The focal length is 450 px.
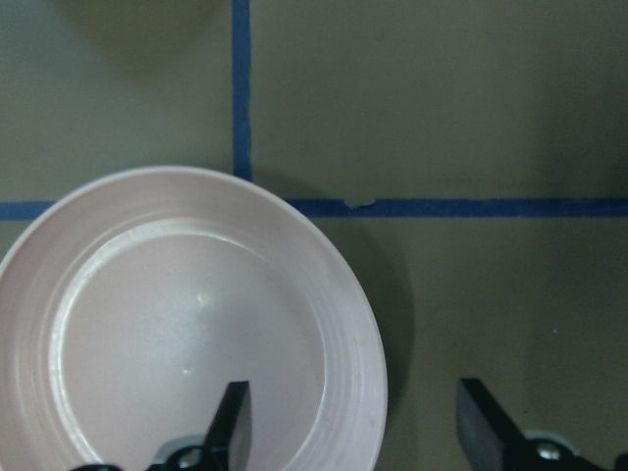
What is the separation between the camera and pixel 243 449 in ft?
0.45

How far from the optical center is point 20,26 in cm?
25.5

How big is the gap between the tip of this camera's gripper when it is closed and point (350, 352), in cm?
7.7

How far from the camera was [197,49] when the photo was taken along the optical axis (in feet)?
0.83

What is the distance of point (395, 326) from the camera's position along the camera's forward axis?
25.4cm

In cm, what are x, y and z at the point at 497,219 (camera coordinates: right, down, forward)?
(9.9, -0.8, 25.1)

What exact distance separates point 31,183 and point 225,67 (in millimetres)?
128

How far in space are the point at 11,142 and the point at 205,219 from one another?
0.12 metres

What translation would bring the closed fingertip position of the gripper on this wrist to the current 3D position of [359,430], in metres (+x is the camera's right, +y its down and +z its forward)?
(0.010, 0.043, 0.075)

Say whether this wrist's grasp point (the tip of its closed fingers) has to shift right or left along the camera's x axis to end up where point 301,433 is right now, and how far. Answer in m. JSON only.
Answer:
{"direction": "left", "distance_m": 0.021}

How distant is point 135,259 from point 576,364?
251mm

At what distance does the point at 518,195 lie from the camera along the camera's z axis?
250mm

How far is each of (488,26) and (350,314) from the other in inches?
6.85

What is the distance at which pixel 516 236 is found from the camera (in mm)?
251

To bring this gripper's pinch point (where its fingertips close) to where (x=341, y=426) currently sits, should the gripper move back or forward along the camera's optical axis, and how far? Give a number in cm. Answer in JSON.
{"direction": "forward", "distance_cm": 8.0}

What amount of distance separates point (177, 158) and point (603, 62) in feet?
0.79

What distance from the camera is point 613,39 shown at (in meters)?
0.25

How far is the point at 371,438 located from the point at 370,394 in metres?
0.02

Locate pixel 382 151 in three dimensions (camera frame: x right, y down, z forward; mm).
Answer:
(35, -46, 252)

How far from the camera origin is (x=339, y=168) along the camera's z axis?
25.3 cm

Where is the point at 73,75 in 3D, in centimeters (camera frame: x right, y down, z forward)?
(-13.8, -9.0, 25.5)

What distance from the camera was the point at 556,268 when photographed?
251 millimetres
